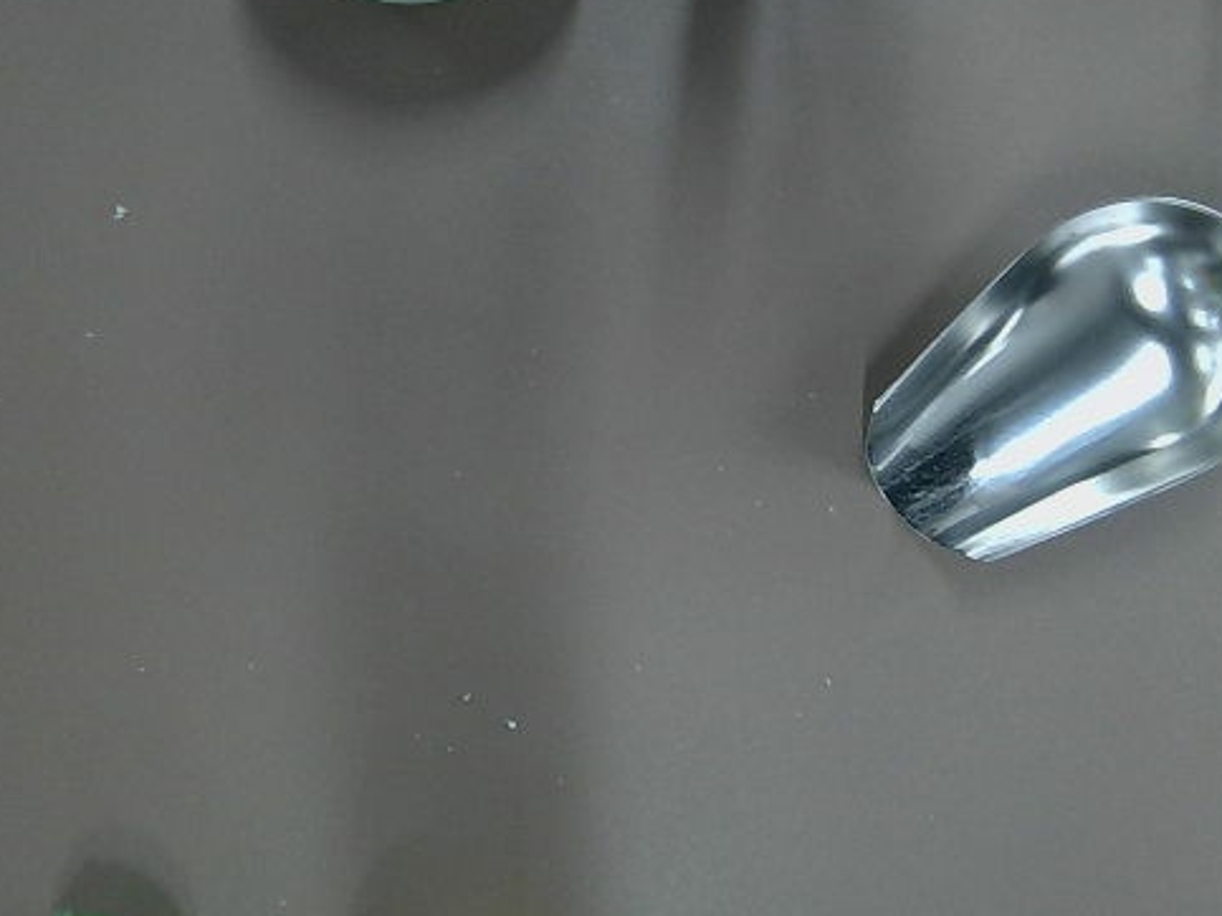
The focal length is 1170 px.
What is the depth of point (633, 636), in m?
0.437
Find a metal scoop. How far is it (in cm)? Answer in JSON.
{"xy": [1124, 358], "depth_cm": 41.0}
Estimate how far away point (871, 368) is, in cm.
44.0
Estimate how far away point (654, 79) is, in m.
0.451
